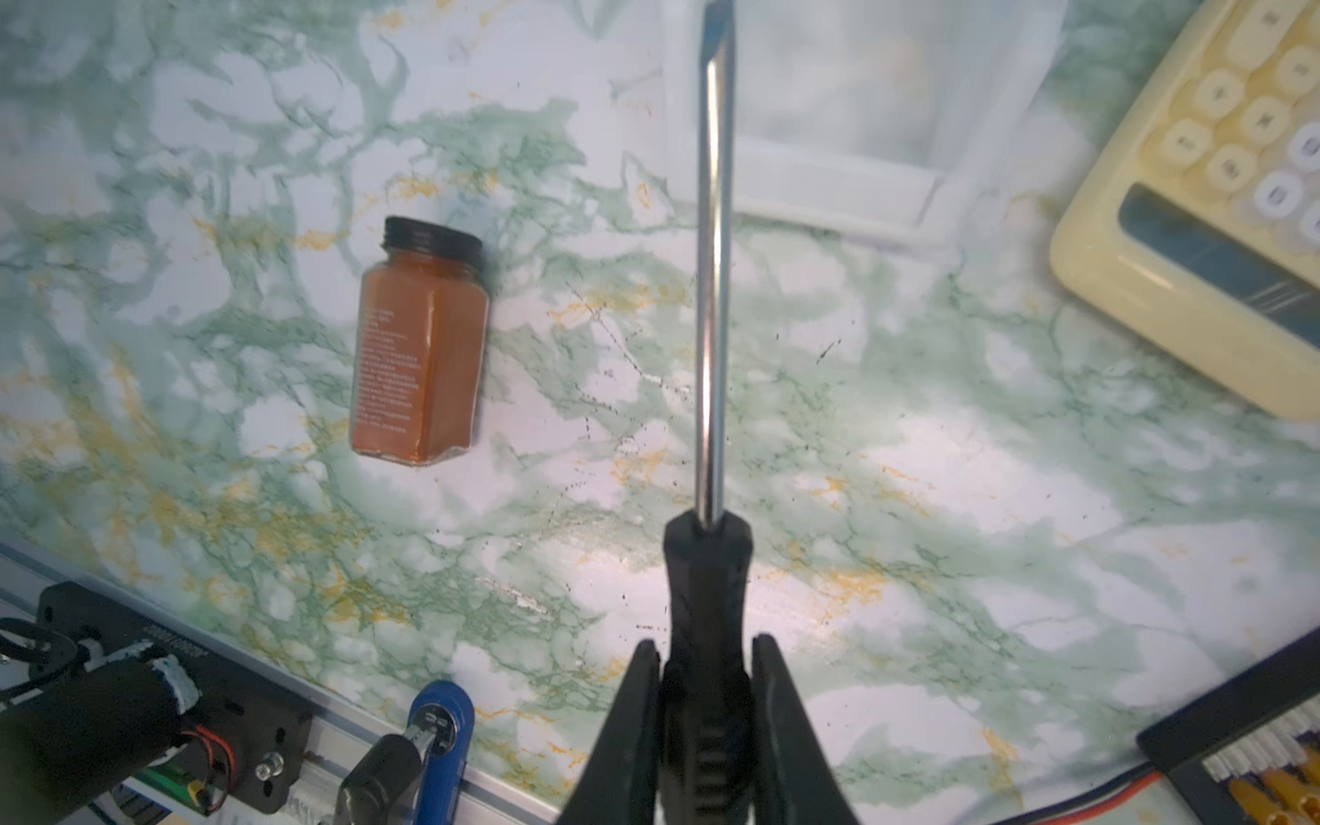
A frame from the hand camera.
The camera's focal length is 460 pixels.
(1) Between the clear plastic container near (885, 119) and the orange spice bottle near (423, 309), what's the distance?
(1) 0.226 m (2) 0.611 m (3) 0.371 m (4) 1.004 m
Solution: 1
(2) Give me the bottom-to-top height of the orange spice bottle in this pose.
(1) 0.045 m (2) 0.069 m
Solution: 1
